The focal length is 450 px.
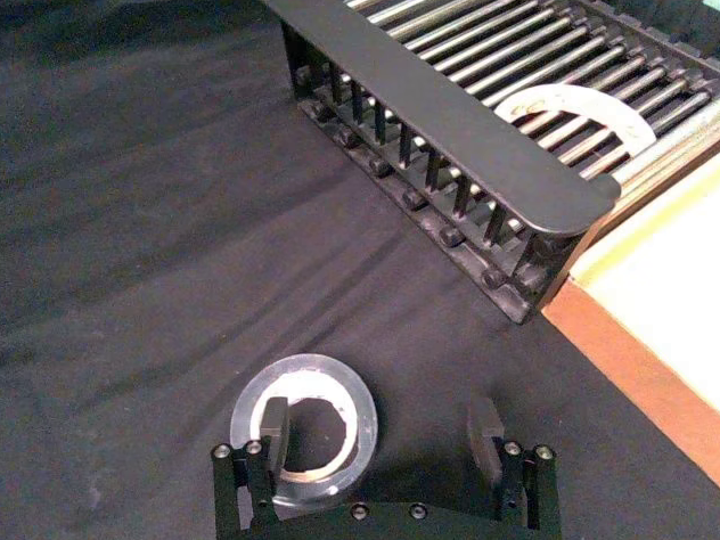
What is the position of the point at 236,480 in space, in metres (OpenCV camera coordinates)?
(-0.041, 0.070, 0.148)

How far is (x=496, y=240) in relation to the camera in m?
0.214

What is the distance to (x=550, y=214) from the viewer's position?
145mm

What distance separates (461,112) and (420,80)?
2.6cm

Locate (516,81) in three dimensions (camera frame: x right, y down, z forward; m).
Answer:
(0.109, -0.132, 0.312)

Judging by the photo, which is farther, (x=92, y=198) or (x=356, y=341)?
(x=92, y=198)

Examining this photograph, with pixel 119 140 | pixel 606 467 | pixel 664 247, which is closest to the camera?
pixel 606 467

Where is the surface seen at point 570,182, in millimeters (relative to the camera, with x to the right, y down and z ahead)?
(71, -30, 151)

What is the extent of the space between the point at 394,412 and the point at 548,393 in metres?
0.070

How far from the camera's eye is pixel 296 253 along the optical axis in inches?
9.81

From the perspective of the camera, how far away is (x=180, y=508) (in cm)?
18.5

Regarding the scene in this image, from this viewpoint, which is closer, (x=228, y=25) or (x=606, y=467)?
(x=606, y=467)

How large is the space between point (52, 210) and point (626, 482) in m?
0.339

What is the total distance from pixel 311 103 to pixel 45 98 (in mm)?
209

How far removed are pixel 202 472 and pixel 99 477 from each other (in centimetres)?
4.6

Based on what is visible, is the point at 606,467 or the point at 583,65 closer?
the point at 606,467

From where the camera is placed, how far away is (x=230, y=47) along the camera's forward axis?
0.360 m

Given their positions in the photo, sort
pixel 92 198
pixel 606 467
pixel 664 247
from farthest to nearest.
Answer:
pixel 92 198 → pixel 664 247 → pixel 606 467

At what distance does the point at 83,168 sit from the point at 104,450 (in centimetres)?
19.0

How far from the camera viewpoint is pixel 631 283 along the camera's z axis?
0.226 metres

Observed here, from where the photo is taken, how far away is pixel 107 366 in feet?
0.726

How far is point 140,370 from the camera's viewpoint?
219mm

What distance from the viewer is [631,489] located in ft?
0.584
